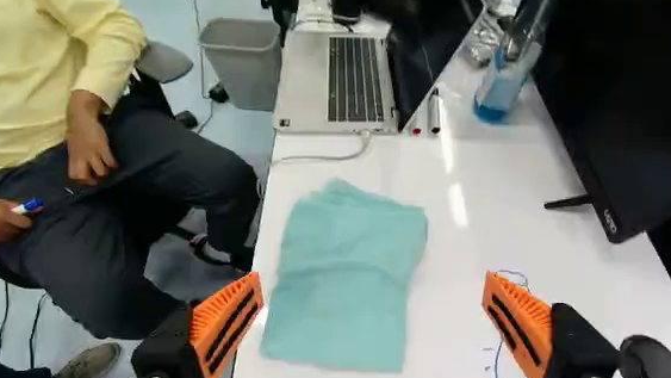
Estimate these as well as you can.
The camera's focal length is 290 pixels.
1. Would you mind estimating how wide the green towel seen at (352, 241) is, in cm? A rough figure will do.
about 17 cm
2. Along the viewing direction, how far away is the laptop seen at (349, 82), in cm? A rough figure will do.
about 57 cm
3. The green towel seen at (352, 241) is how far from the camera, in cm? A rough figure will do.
about 38 cm
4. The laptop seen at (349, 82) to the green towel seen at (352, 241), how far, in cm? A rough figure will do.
about 35 cm
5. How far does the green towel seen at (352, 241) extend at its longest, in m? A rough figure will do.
about 0.24 m
